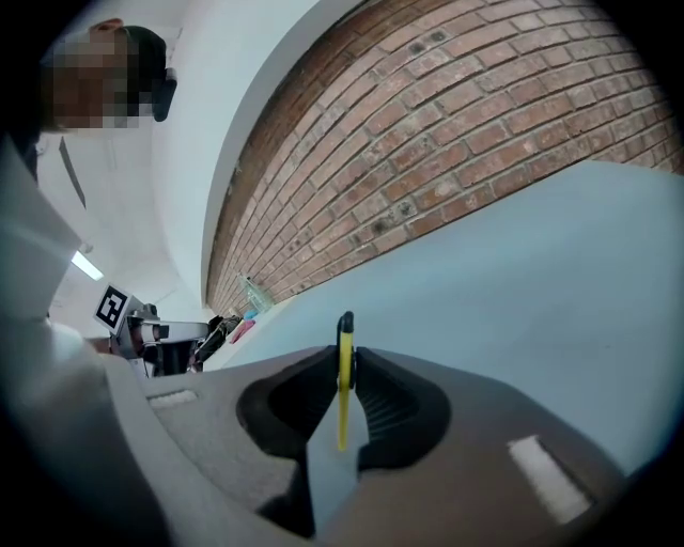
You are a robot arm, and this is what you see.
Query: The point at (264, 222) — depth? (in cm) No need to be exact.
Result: about 70 cm
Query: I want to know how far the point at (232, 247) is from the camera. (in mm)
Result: about 963 mm
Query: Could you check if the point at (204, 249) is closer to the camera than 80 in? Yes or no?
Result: yes
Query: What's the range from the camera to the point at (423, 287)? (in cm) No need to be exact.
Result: about 24 cm
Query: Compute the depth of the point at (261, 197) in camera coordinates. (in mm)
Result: about 629 mm
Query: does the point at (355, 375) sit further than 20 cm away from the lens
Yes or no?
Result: no
